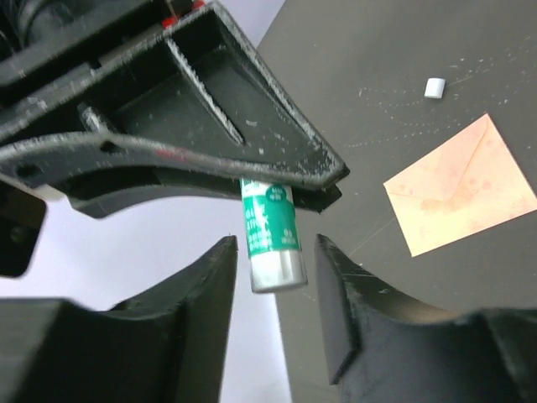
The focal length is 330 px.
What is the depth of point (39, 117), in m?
0.112
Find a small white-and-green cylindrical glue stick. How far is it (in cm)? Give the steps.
Position in the image: (274, 251)
Edges: (268, 183), (280, 289)
Apparent size = sqrt((280 - 268)^2 + (289 - 183)^2) = 107 px
True size ≈ 3.7 cm
Distance from the camera = focal length * true size / apparent size = 330 * 3.7 / 107 = 11.4 cm
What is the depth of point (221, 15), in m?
0.120
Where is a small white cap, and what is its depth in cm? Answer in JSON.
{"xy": [435, 84], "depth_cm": 39.3}
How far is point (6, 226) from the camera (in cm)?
15.0
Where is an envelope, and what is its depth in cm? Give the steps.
Position in the image: (466, 188)
Edges: (393, 208), (514, 160)
Apparent size = sqrt((514 - 393)^2 + (208 - 160)^2) = 130 px
True size ≈ 15.8 cm
Distance from the camera = focal length * true size / apparent size = 330 * 15.8 / 130 = 40.1 cm
